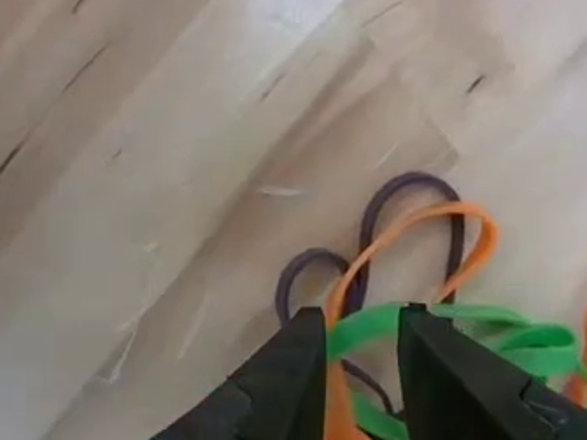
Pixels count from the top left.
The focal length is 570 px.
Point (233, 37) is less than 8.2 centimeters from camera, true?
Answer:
No
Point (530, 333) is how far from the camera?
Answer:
Approximately 14.0 centimeters
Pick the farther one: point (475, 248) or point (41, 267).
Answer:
Point (475, 248)
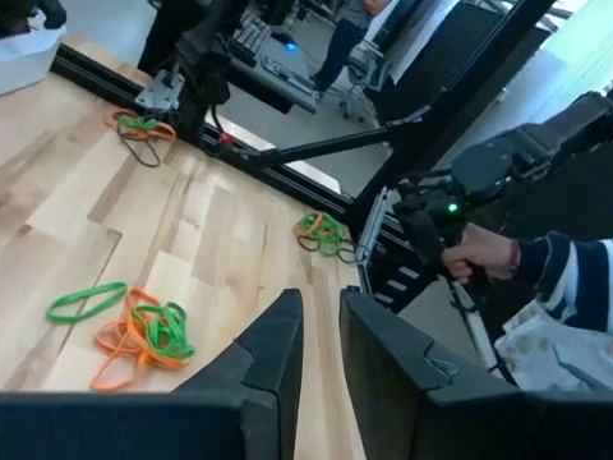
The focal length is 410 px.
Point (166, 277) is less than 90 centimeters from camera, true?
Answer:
Yes
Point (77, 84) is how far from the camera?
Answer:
Approximately 63.3 centimeters
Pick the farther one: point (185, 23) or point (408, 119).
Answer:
Point (185, 23)
